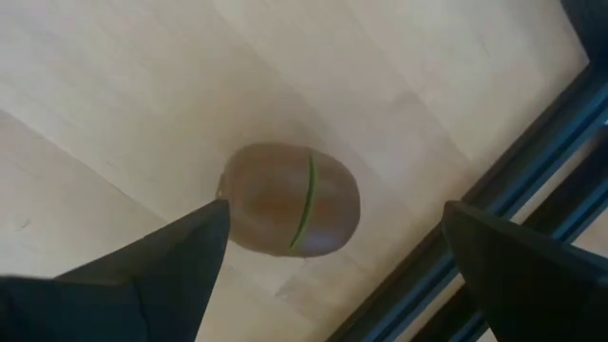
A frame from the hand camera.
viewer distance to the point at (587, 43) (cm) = 18.6
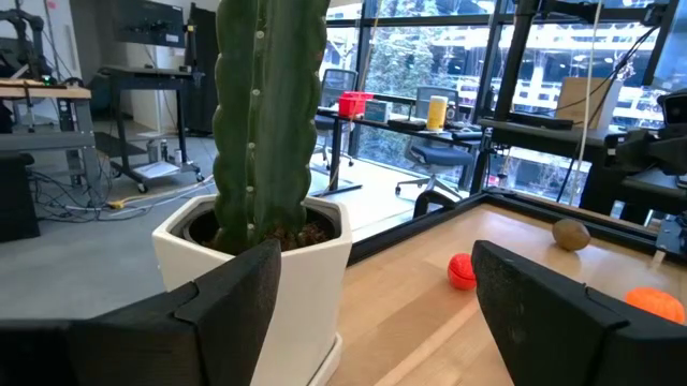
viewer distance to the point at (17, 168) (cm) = 192.3
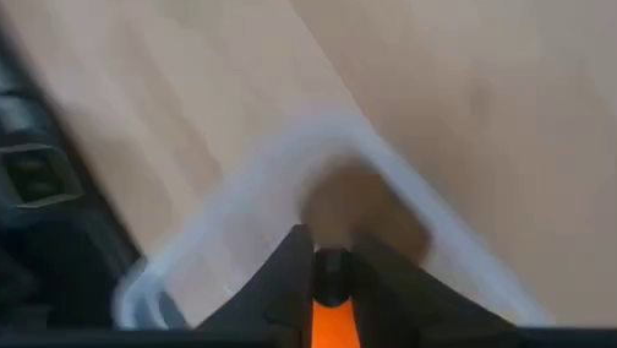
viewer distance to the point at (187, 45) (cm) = 24.2
